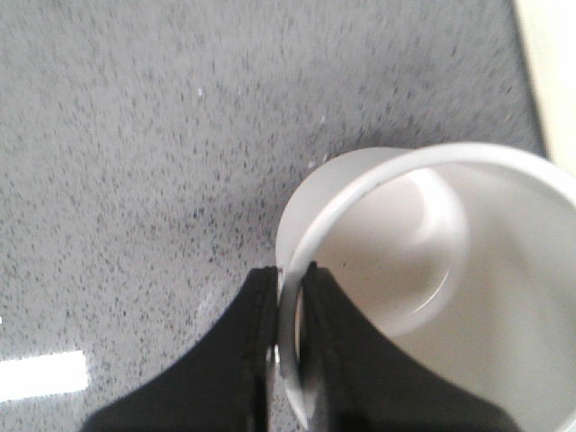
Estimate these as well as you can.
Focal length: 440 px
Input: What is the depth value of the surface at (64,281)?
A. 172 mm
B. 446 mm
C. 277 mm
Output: C
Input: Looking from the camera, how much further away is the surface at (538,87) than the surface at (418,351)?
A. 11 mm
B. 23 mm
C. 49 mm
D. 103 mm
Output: C
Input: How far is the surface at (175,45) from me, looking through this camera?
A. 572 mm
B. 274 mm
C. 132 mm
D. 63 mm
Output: B
